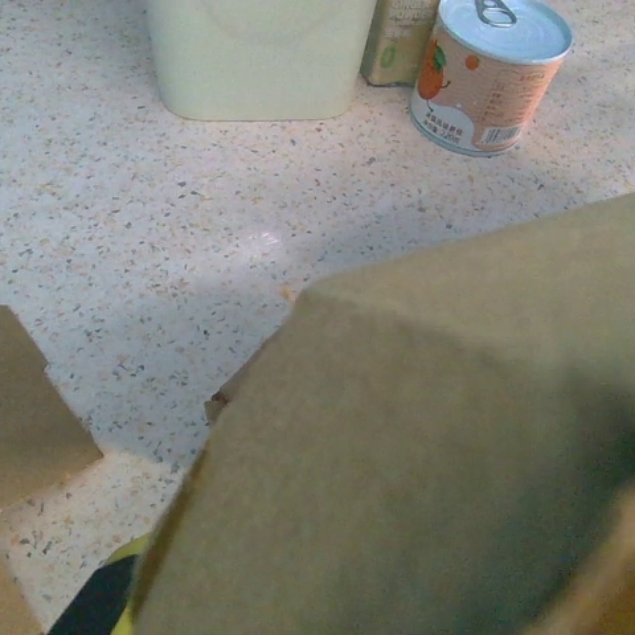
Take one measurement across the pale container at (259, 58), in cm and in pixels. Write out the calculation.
True size: about 11.5 cm
Opposite edges: (154, 60), (360, 60)
Size in pixels = 360 - 154 = 206 px
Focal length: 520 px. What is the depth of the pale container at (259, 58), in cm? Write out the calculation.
Distance = focal length * true size / size in pixels = 520 * 11.5 / 206 = 29.0 cm
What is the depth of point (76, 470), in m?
0.182
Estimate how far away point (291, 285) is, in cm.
24.4
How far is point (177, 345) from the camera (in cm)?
22.0
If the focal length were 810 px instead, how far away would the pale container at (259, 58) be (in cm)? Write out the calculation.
Distance = focal length * true size / size in pixels = 810 * 11.5 / 206 = 45.2 cm
